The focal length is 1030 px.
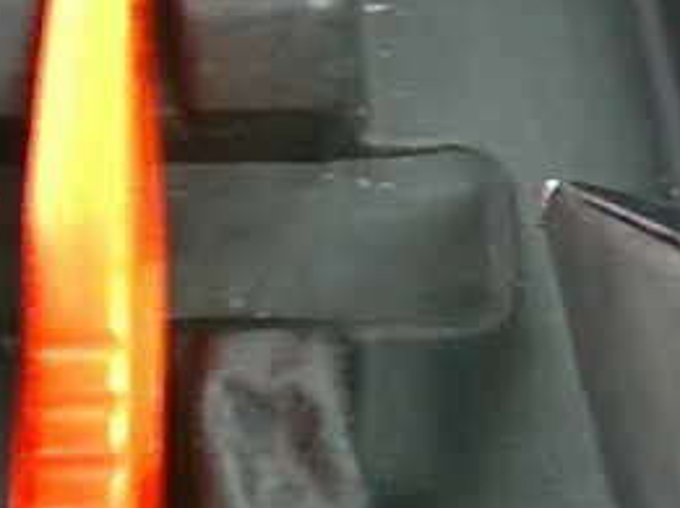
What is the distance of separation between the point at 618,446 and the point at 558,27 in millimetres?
45

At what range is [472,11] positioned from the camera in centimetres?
11.3

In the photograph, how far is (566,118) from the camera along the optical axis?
0.374 ft

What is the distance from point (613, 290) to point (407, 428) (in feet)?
0.08

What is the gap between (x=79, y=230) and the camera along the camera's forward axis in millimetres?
89

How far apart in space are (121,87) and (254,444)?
34 millimetres

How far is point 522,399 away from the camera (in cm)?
10.9

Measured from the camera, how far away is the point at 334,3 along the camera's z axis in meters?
0.10

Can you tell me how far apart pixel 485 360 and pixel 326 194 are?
0.075 feet

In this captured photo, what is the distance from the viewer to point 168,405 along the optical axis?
0.09m

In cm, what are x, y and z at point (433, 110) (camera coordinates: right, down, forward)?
(1.0, -1.5, 11.1)

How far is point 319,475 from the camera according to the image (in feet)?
0.29

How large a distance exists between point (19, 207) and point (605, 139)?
2.44 inches

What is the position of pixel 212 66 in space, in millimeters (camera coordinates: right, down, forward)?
(-12, -18, 95)

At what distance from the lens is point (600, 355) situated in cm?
10.1

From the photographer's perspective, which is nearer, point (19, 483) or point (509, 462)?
point (19, 483)

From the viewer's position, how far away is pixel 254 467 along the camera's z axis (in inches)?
3.52

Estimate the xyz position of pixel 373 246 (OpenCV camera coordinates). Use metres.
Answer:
(0.003, -0.001, 0.106)
